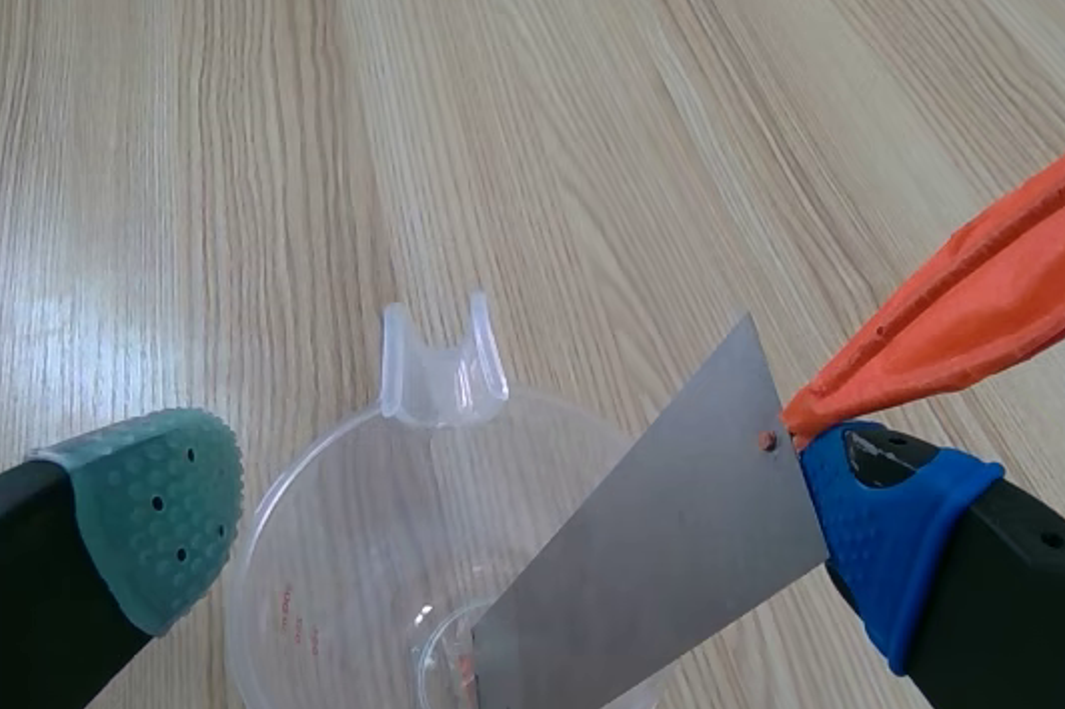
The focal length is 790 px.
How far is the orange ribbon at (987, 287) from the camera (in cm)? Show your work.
Physical size ~ 1.7 cm
Endpoints: (951, 238), (1035, 353)
Apparent size = sqrt((1035 - 951)**2 + (353 - 238)**2) = 142 px
Distance from the camera = focal length * physical size / apparent size = 790 * 1.7 / 142 = 9.5 cm
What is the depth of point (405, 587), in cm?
24.8
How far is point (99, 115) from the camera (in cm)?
35.4
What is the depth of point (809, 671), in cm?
23.6
